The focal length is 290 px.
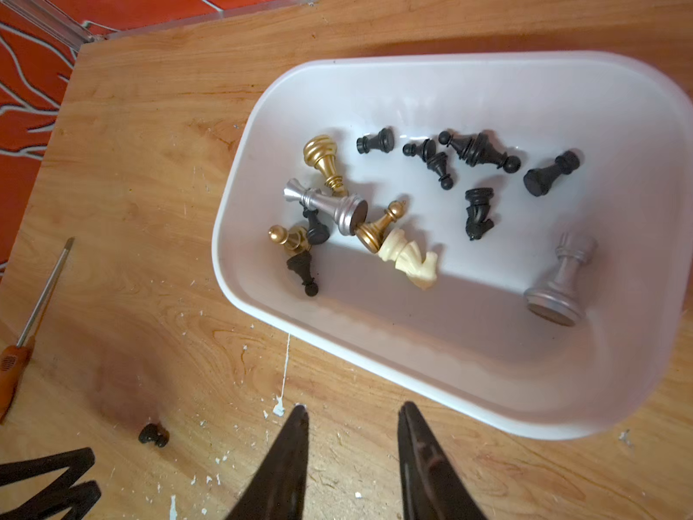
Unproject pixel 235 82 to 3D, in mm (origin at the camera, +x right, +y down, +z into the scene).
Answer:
(-127, -190, 335)

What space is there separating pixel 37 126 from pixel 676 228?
0.830 m

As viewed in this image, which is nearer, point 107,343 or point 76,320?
point 107,343

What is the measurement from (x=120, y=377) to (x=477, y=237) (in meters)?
0.386

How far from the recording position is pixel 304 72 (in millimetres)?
203

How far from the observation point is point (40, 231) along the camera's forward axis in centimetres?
46.3

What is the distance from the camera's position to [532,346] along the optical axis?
0.176m

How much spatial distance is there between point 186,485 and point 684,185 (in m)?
0.384

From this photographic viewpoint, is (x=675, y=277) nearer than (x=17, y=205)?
Yes

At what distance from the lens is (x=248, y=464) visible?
0.807 feet

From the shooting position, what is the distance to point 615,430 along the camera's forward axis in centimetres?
15.5

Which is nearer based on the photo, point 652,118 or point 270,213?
point 652,118

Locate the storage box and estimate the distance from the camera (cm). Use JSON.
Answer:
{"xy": [466, 90], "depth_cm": 16.9}

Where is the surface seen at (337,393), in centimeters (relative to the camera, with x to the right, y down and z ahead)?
(-0.7, 9.4, 22.5)

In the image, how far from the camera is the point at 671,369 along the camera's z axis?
150 millimetres

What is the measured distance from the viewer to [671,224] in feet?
0.364

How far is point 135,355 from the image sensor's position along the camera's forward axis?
0.326 meters

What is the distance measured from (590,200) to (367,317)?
0.160 m
